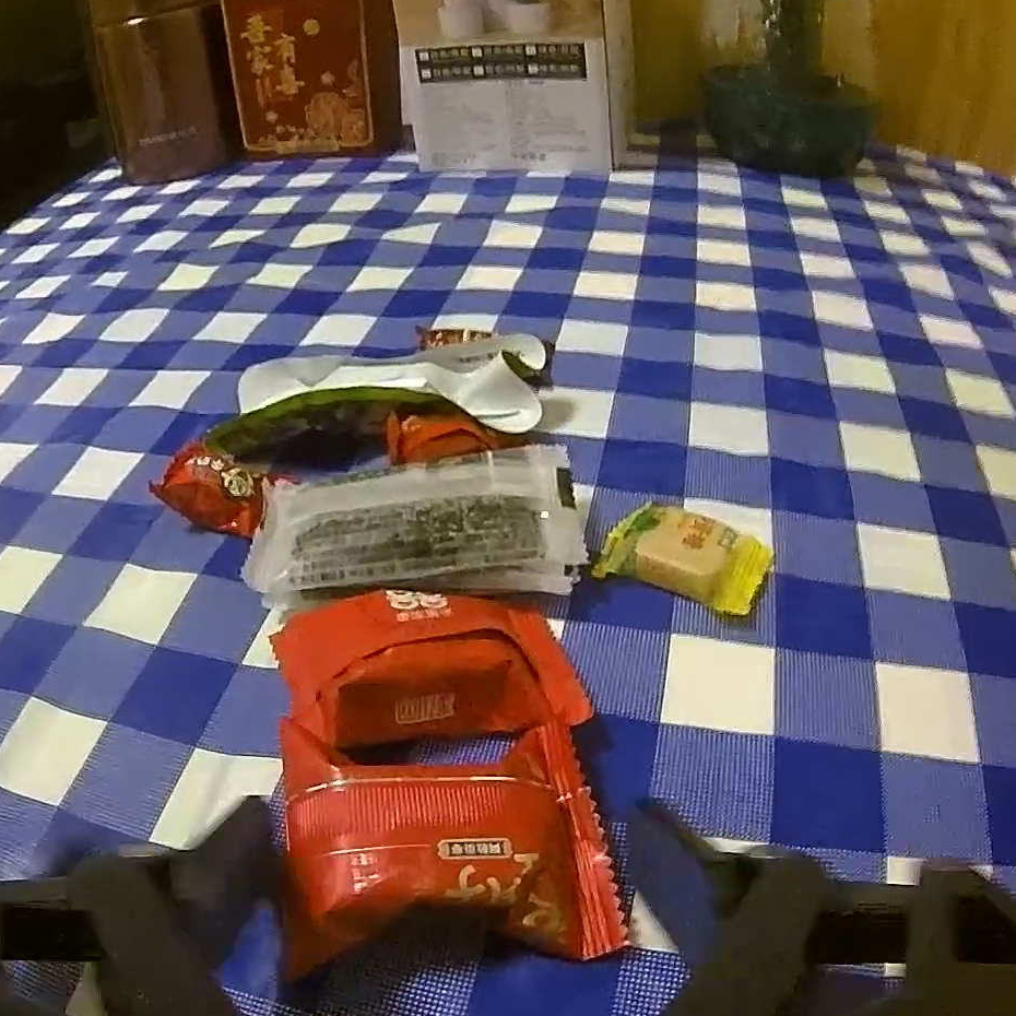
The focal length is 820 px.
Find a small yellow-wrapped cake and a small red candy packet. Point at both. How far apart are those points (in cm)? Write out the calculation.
Small yellow-wrapped cake: at (687, 543), depth ≈ 21.1 cm
Small red candy packet: at (217, 489), depth ≈ 24.5 cm
Gap across the image ≈ 13.7 cm
Depth gap = 24.5 - 21.1 = 3.4 cm
Total distance = sqrt(gap across the image^2 + depth gap^2) = sqrt(13.7^2 + 3.4^2) = 14.1 cm
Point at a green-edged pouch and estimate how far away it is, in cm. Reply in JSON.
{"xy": [320, 418], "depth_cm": 26.4}
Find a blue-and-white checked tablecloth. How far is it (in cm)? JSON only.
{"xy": [833, 386], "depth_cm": 28.0}
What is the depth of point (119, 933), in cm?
7.3
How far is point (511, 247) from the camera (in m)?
0.386
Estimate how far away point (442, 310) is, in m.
0.343
